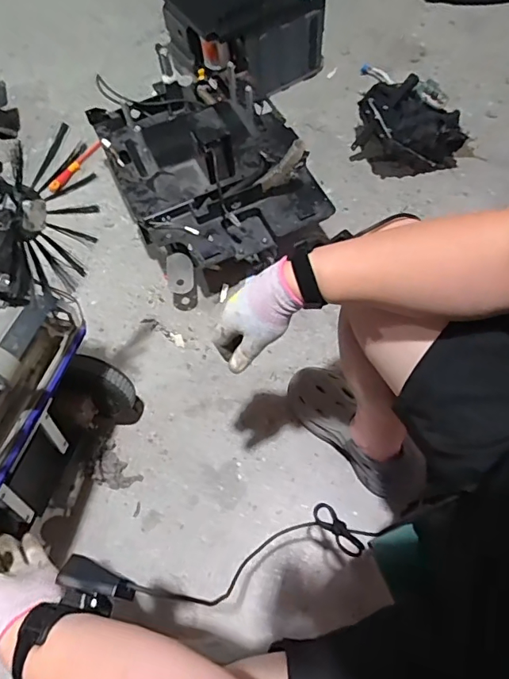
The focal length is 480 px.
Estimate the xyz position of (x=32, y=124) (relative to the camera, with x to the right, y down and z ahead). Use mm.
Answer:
(-650, -627, 1412)

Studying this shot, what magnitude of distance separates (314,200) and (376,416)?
0.527 meters

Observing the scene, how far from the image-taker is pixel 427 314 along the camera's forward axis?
1.609ft

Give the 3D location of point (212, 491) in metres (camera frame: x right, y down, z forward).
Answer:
(-0.082, 0.298, 0.948)

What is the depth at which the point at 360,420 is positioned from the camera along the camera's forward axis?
81.0 cm

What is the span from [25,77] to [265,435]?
4.352 ft

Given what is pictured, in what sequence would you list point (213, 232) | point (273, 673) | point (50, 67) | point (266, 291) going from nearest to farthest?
point (273, 673), point (266, 291), point (213, 232), point (50, 67)

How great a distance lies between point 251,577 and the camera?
867 mm

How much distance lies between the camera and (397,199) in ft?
4.069

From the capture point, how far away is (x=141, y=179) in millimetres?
1098

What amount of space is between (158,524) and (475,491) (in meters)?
0.626

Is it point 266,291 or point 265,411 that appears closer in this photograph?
point 266,291

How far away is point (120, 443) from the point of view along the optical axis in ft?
3.299

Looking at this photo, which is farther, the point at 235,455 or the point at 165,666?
the point at 235,455

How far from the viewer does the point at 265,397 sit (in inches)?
40.48

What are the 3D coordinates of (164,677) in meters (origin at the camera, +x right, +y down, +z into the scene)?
(-0.059, 0.221, 0.317)

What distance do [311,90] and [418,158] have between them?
1.295ft

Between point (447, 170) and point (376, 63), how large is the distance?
45.3 cm

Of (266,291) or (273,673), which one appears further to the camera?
(266,291)

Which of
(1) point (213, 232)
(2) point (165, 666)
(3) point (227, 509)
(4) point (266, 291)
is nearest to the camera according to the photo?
(2) point (165, 666)

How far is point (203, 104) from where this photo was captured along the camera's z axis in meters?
1.202

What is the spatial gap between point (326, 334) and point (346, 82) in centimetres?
81.2

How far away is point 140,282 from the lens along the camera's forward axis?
3.891ft
